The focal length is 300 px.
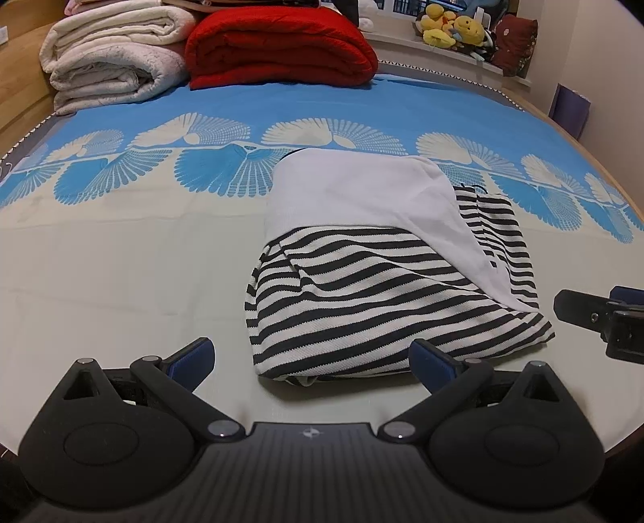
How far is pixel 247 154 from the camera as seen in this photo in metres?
0.48

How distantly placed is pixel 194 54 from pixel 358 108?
1.661 ft

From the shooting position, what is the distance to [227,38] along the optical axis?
621mm

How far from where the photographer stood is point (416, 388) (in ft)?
0.78

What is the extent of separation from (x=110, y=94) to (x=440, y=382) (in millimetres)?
1107

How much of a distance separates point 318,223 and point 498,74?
1.57m

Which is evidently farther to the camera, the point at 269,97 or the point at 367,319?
the point at 269,97

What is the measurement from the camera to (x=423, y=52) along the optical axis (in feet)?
3.48

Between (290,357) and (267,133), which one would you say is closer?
(290,357)

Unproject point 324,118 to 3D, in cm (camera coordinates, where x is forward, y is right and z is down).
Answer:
(61.1, 2.3, -33.9)

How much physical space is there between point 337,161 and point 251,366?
237 millimetres

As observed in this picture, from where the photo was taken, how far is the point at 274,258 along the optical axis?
0.26m

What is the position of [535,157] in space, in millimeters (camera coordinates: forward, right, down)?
(632, 625, -318)

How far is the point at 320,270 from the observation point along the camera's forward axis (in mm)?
247

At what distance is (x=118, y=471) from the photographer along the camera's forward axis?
0.128ft

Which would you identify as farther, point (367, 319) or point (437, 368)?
point (367, 319)

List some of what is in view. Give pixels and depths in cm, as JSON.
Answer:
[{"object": "red quilt", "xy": [278, 48], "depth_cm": 67.3}, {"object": "small black-and-white striped garment", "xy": [374, 298], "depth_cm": 24.3}, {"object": "bed sheet", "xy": [121, 250], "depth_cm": 33.0}, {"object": "plain white panel", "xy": [362, 193], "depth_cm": 30.6}]

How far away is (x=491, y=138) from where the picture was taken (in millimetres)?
653
